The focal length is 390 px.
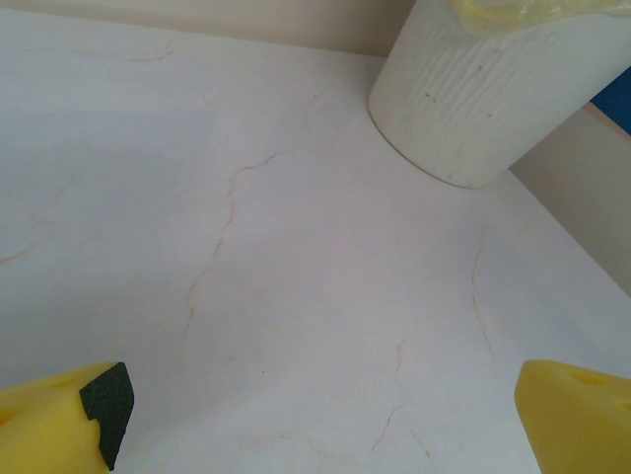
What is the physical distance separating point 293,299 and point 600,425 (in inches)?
9.54

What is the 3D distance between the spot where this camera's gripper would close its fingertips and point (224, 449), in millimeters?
160

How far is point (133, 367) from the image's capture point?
0.224m

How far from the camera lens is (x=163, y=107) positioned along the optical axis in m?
0.370

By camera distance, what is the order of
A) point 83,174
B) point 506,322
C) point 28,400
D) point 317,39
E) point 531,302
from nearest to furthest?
point 28,400
point 83,174
point 506,322
point 531,302
point 317,39

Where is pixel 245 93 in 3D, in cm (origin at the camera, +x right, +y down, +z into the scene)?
(-8.1, -16.2, 43.9)

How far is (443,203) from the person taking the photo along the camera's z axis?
0.469 meters

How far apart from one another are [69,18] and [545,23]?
46.4 centimetres

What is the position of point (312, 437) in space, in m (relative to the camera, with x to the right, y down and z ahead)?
(-0.003, 0.126, 0.241)

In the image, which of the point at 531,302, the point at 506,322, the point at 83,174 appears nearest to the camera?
the point at 83,174

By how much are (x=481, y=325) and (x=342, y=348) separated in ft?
0.513

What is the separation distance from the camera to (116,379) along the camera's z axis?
9.0 centimetres

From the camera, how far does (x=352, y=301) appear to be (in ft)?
1.049

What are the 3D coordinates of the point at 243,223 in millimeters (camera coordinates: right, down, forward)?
(-61, -11, 324)

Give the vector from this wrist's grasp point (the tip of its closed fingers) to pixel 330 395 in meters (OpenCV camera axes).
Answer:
(0.008, 0.073, 0.169)

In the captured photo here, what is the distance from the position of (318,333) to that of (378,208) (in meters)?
0.171

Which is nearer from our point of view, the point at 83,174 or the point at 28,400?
the point at 28,400

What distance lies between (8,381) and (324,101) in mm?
429

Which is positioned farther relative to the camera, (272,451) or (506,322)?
(506,322)

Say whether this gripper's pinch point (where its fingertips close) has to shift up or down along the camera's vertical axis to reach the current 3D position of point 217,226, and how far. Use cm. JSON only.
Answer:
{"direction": "up", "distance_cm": 4.3}

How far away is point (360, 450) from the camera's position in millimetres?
247

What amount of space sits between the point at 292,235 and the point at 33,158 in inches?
7.98

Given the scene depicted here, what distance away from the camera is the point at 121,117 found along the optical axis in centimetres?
34.1

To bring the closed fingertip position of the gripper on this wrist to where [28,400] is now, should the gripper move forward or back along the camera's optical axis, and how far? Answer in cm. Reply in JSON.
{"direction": "back", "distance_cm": 2.1}

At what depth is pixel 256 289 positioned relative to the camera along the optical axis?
291 mm

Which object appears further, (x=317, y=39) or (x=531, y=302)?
(x=317, y=39)

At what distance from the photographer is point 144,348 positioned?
23.3 cm
